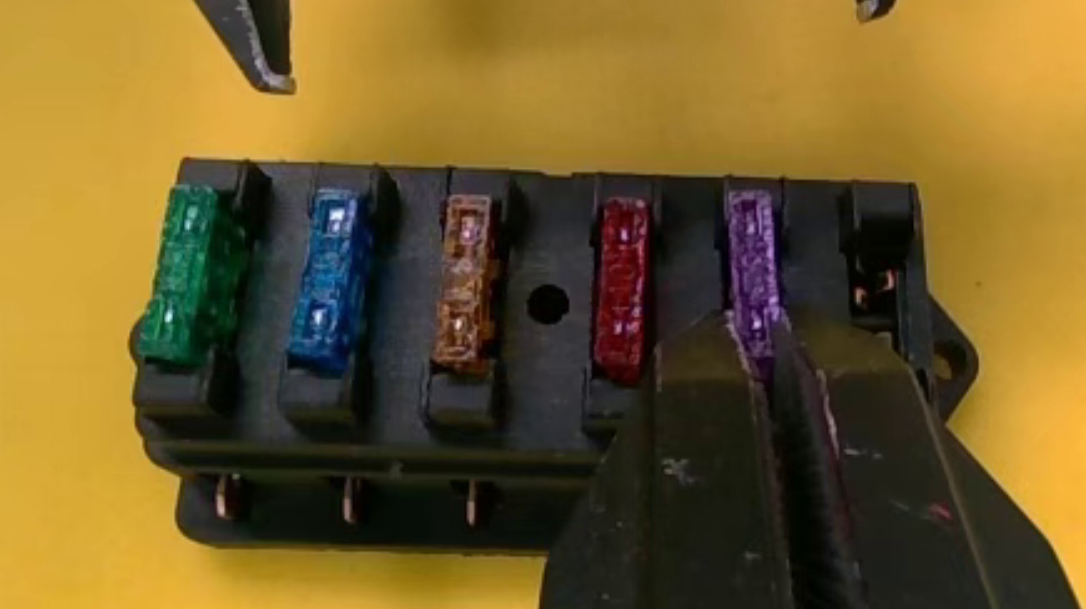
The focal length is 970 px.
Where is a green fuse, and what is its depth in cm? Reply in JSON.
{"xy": [188, 315], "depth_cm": 10.2}
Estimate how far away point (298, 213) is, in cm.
11.5
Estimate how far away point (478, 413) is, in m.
0.104
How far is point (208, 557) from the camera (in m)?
0.126
